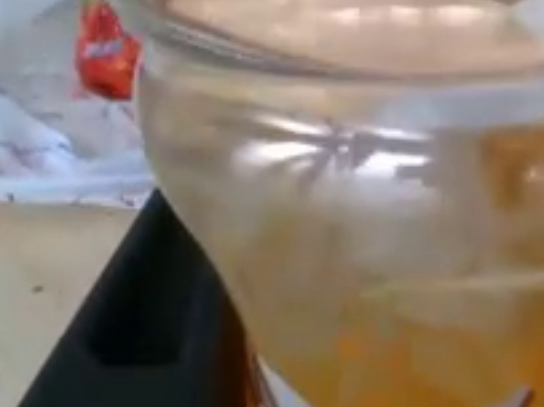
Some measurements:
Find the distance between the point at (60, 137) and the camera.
around 513mm
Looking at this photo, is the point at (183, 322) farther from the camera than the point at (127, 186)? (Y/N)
N
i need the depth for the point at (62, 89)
around 578mm
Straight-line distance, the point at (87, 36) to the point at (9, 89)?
around 57mm
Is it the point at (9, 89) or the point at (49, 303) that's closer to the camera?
the point at (49, 303)
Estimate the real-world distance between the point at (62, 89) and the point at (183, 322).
around 511mm
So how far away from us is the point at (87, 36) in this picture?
around 568mm
